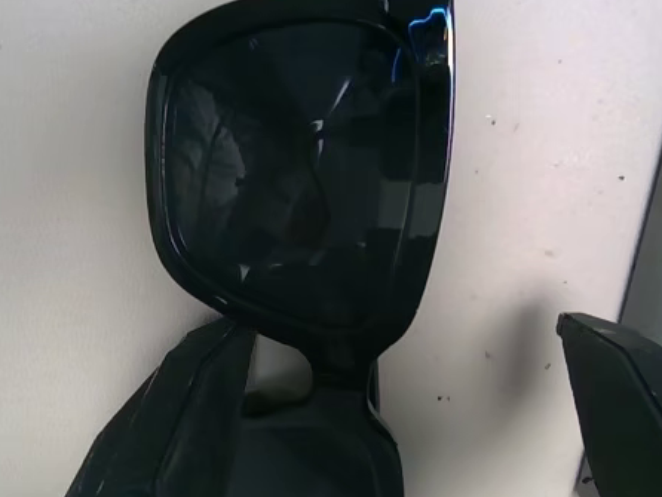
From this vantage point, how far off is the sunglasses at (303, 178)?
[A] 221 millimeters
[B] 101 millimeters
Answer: [B]
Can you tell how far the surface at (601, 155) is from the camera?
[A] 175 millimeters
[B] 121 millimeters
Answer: [B]
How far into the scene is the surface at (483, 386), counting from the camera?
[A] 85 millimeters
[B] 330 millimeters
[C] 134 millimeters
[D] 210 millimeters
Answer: [C]
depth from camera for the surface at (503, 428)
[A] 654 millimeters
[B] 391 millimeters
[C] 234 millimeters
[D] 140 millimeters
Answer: [D]
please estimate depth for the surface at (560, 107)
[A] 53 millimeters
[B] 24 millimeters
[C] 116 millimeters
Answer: [C]
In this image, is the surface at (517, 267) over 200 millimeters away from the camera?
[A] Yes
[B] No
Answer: [B]
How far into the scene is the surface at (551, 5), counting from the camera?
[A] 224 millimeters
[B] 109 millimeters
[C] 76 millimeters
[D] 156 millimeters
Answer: [B]
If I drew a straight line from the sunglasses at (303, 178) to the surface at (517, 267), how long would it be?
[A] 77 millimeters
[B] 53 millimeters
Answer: [B]
